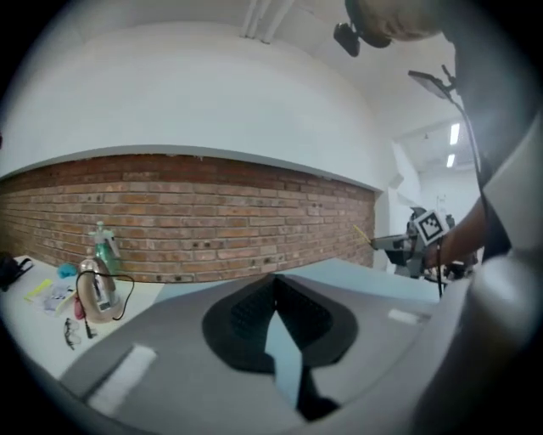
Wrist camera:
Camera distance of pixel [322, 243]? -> The z-distance from the camera to pixel [322, 243] is 37.2 in.
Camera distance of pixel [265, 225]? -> The z-distance from the camera to pixel [265, 225] is 29.2 in.
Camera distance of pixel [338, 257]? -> The z-distance from the camera to pixel [338, 257] is 40.7 in.
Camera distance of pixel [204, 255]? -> The z-distance from the camera to pixel [204, 255] is 23.3 in.
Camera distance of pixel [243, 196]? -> The z-distance from the camera to pixel [243, 196] is 27.0 in.
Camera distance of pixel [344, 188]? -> The z-distance from the camera to pixel [344, 188] is 42.5 in.
